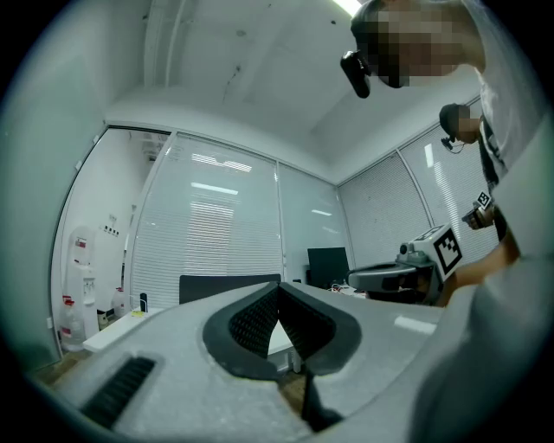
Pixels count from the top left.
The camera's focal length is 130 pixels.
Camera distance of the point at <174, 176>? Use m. 0.952m
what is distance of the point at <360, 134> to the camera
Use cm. 182.9cm
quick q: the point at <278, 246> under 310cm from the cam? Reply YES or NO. YES
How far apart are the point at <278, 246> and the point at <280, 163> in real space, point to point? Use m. 1.097m
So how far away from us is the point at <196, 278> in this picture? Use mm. 787mm
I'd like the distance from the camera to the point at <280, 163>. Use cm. 168.2cm
